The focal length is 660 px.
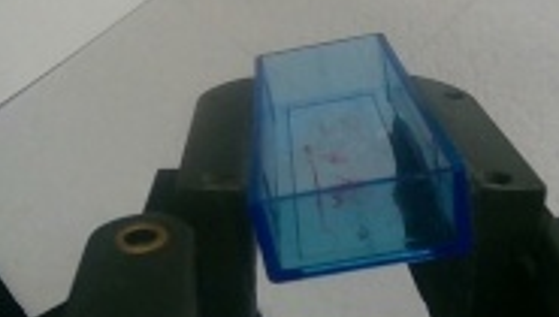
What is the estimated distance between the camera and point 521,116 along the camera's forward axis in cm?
20.8

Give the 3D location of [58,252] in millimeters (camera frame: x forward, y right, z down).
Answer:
(202, -67, 28)

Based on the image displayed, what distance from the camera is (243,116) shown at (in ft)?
0.32

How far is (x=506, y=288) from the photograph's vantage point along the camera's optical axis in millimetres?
79

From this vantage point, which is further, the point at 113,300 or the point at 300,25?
the point at 300,25

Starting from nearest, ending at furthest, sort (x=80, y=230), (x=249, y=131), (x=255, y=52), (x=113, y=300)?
(x=113, y=300) < (x=249, y=131) < (x=80, y=230) < (x=255, y=52)

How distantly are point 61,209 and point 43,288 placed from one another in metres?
0.03

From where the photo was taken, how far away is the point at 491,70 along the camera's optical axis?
21.7 centimetres

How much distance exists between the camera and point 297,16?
9.36 inches

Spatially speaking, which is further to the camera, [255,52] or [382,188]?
[255,52]

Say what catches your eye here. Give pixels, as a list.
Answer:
- clear blue stamp cap (352, 167)

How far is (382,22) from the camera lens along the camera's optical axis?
23.2 centimetres

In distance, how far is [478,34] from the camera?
0.23 meters

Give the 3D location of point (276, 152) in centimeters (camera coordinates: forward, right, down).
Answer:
(8.9, 0.0, -0.1)

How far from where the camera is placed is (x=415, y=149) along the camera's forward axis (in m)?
0.08

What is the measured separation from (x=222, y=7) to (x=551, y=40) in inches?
4.62
